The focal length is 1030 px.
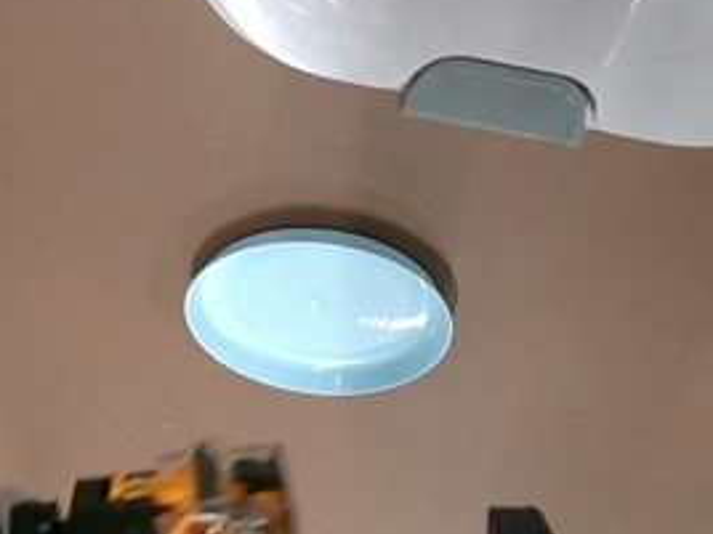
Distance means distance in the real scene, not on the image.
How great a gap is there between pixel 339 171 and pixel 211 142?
0.257 ft

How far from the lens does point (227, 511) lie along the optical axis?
22.5 centimetres

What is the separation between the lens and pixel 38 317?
76.8cm

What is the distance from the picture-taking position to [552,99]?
35.4cm

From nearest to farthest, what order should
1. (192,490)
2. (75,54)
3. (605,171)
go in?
(192,490), (75,54), (605,171)

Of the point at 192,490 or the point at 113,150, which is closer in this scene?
the point at 192,490

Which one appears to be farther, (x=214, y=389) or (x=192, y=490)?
(x=214, y=389)

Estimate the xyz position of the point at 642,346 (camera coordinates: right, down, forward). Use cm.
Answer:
(19.2, 5.2, 73.1)

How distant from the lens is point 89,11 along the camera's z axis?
0.532 m

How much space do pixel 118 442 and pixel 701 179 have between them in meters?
0.550

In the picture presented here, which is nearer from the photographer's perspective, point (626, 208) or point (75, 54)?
point (75, 54)

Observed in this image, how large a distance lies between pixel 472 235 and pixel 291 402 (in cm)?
25.1

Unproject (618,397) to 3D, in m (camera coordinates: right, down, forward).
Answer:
(0.187, 0.092, 0.781)

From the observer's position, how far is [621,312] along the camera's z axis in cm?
70.1

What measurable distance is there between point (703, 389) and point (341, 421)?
271 mm

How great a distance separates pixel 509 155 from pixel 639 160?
71 mm

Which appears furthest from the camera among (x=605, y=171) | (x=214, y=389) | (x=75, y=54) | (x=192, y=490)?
(x=214, y=389)

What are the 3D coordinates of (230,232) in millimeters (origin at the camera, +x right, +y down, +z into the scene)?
(-83, -23, 670)

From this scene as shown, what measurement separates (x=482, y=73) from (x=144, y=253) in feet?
1.307

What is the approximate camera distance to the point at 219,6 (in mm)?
335

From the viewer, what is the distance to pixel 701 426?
803 millimetres

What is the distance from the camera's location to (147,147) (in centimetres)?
61.3

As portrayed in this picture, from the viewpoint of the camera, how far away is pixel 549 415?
809mm
